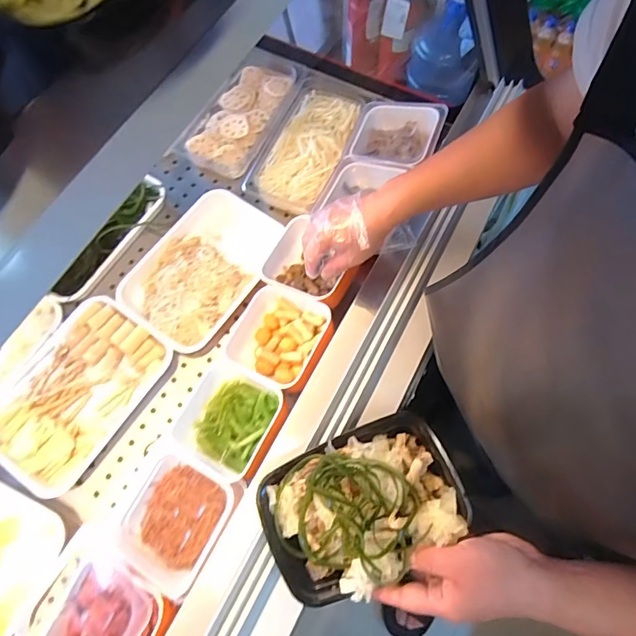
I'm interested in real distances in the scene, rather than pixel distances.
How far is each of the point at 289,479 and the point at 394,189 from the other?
0.370 m

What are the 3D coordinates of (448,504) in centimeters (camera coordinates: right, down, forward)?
(13.4, 19.0, 46.1)

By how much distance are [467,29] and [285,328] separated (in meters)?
1.447

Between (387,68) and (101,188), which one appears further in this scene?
(387,68)

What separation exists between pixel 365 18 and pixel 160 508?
1946 mm

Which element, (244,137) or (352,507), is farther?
(244,137)

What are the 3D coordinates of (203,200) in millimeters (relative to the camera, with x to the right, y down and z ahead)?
(-229, -237, 890)

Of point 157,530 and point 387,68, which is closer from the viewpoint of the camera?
point 157,530

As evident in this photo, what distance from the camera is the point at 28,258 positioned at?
9.76 inches

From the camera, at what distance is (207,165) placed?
92.6 cm

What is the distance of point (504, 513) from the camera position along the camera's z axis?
1.852ft

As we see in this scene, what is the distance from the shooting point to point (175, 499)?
2.255 ft

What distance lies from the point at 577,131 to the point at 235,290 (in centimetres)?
64.8

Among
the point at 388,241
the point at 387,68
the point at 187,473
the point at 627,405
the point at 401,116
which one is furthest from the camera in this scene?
the point at 387,68

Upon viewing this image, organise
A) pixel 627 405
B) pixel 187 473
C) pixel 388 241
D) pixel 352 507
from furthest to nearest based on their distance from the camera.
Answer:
pixel 187 473, pixel 388 241, pixel 352 507, pixel 627 405

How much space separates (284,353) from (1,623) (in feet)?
1.887

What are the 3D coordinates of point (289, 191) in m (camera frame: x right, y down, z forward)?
(-0.056, -0.255, 0.882)

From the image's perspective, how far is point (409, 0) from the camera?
1623 millimetres

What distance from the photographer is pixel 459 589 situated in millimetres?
412

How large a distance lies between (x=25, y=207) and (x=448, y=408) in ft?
2.277

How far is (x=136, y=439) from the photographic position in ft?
2.544

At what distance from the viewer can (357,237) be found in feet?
1.914

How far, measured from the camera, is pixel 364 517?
0.465m
